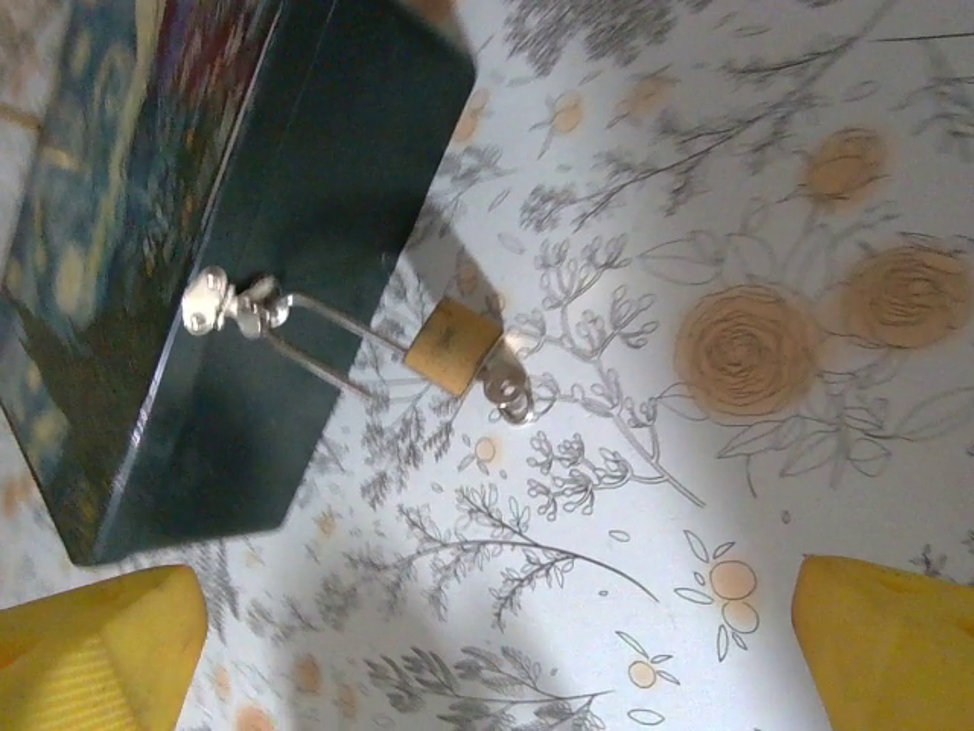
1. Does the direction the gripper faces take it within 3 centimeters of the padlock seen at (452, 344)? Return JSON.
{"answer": true}
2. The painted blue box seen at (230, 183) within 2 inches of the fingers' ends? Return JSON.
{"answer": false}
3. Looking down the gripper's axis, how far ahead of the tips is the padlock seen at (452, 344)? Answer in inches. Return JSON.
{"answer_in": 4.9}
